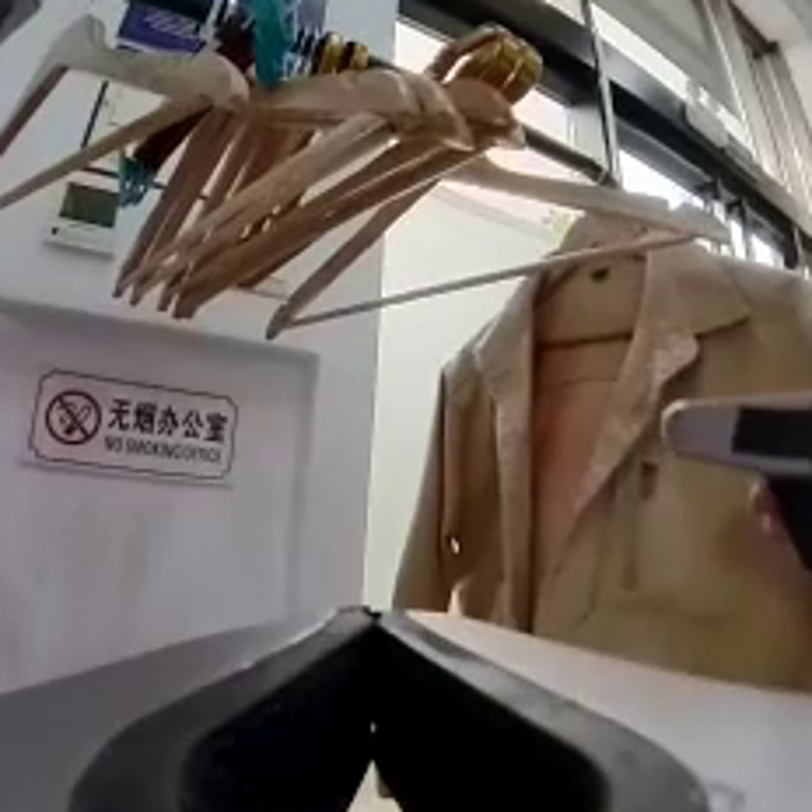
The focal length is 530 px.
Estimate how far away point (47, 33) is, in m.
0.613
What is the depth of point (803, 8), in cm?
271.0
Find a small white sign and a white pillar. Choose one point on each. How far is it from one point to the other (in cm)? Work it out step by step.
Small white sign: at (134, 425), depth ≈ 61.8 cm
White pillar: at (120, 617), depth ≈ 56.5 cm
Offset across the image ≈ 23.1 cm
Depth offset = 61.8 − 56.5 = 5.3 cm
Straight-line distance = √(offset across the image² + depth offset²) = √(23.1² + 5.3²) = 23.7 cm
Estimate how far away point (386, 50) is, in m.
0.876
